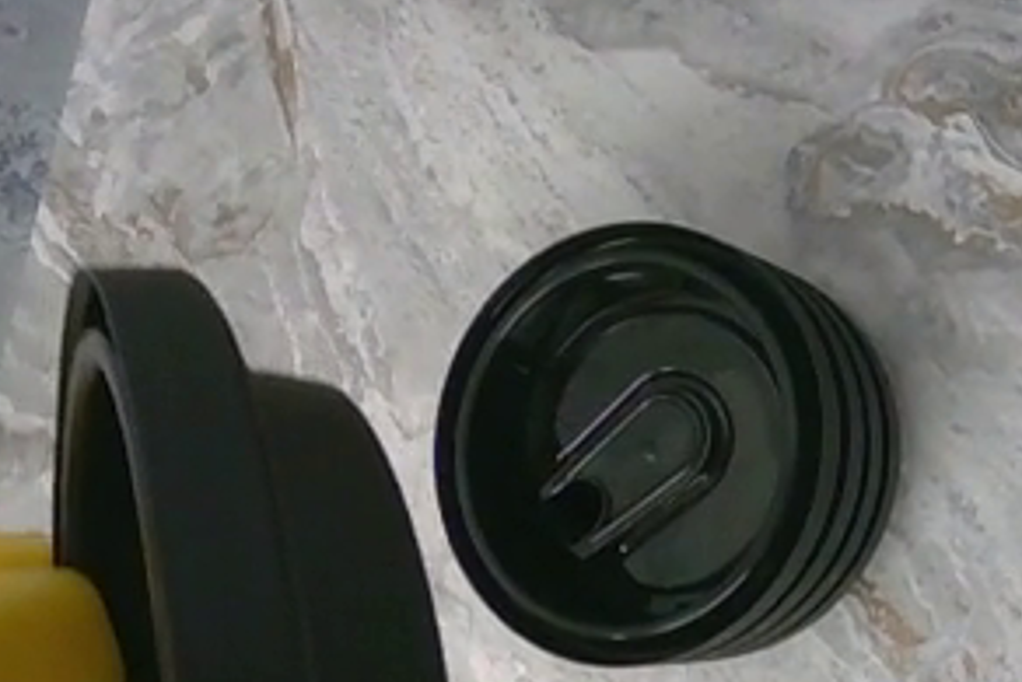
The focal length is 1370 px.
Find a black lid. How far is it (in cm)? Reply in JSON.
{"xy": [663, 435], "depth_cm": 28.9}
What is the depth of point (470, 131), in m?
0.38
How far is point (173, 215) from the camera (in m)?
0.47
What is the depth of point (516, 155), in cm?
36.4
